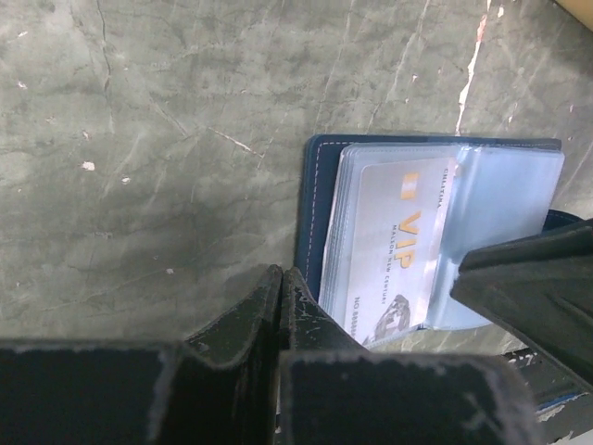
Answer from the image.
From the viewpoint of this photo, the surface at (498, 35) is 17 centimeters away.
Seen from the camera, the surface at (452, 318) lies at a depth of 20 centimeters.
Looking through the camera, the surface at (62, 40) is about 11 centimeters away.
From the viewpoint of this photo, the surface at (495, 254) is 17 centimeters away.
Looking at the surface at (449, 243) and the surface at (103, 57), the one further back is the surface at (449, 243).
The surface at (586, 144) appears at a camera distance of 23 centimeters.
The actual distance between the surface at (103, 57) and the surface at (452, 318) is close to 19 centimeters.
